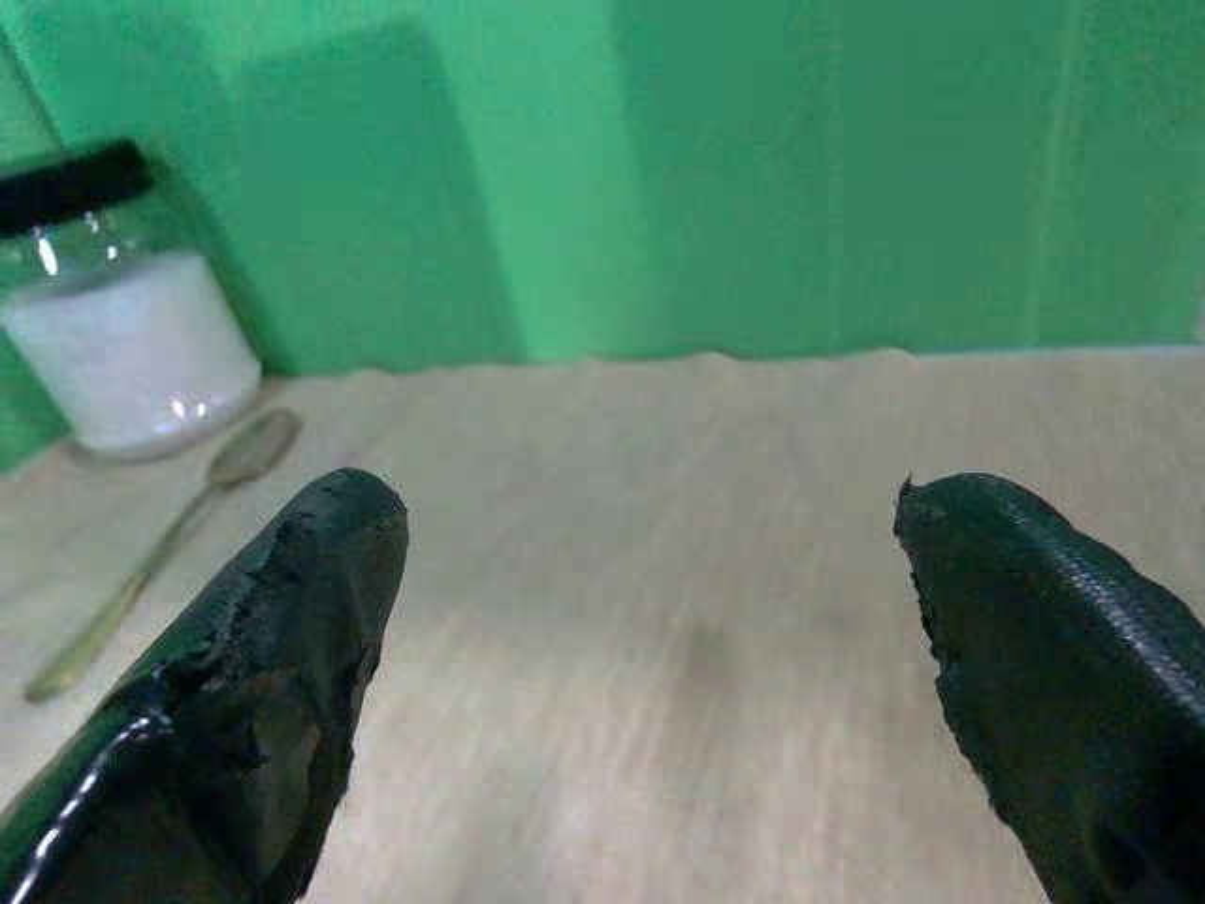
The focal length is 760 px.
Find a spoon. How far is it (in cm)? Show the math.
Pixel: (159, 547)
Endpoints: (25, 698), (289, 411)
Span in the image = sqrt((289 - 25)^2 + (698 - 411)^2) = 390 px
Physical span: about 19.2 cm
Depth = focal length * physical span / span in the image = 760 * 19.2 / 390 = 37.4 cm
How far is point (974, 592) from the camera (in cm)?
8.0
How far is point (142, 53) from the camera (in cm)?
40.3
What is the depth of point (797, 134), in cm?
31.1
